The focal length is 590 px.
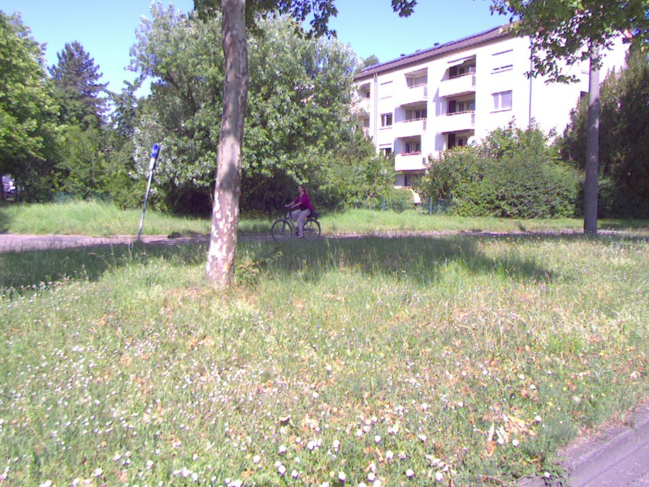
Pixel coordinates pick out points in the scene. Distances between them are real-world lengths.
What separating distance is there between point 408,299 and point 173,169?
16.7m

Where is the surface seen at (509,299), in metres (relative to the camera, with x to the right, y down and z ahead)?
(2.20, 0.63, 7.15)

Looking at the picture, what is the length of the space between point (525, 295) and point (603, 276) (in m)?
2.91

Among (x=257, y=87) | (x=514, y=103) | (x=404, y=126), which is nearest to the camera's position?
(x=257, y=87)

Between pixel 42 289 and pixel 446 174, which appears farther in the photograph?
pixel 446 174

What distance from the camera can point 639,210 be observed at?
3676cm

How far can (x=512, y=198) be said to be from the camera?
31.2m

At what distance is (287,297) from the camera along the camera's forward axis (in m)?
7.21

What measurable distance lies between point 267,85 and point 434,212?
38.4 feet

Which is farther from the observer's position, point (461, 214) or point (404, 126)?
point (404, 126)

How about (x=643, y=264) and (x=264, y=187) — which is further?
(x=264, y=187)

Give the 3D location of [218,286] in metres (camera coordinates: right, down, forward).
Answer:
(-1.36, 0.52, 7.46)

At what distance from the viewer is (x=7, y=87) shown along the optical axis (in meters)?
32.2

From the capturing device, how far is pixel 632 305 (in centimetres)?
708

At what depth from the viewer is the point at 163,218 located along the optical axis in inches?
978

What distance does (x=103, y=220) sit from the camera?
779 inches

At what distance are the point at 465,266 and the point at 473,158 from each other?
73.7 feet

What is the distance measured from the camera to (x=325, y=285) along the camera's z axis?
868cm

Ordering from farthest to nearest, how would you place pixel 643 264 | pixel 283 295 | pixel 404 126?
pixel 404 126, pixel 643 264, pixel 283 295

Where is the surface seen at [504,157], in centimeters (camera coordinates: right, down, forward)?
(983, -455, 3246)

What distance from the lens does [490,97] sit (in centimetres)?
4290

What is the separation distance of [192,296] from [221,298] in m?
0.35

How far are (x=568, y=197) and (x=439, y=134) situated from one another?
16.1 m
